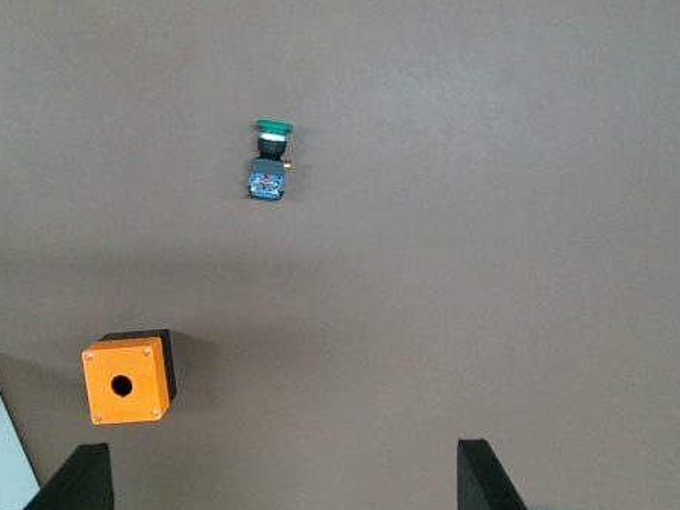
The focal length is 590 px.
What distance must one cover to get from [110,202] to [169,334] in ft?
0.515

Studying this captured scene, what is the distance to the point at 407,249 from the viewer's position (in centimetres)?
63.0

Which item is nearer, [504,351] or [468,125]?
[468,125]

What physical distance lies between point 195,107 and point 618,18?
0.442 m

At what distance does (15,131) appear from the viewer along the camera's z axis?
60.6 cm

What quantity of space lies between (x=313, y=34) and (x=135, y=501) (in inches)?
21.93

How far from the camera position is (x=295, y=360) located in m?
0.650

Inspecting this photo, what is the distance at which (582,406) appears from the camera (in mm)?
661

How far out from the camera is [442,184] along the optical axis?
619mm

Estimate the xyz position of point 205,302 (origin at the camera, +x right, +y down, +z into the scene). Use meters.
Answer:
(-0.146, 0.052, 0.638)

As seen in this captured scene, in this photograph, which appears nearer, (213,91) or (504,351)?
(213,91)

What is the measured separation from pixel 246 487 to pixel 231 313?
0.674 feet

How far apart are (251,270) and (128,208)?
147mm

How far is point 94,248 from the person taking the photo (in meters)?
0.627

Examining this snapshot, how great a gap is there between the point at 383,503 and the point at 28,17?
653 mm

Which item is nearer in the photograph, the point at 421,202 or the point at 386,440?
the point at 421,202

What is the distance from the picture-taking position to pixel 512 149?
61.4cm

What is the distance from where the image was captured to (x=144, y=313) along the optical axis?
64.0 cm

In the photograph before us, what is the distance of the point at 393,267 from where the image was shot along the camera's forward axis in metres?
0.634

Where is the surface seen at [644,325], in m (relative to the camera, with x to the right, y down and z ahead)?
(0.331, 0.076, 0.647)

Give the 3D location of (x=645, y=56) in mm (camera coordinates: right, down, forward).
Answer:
(313, -203, 599)
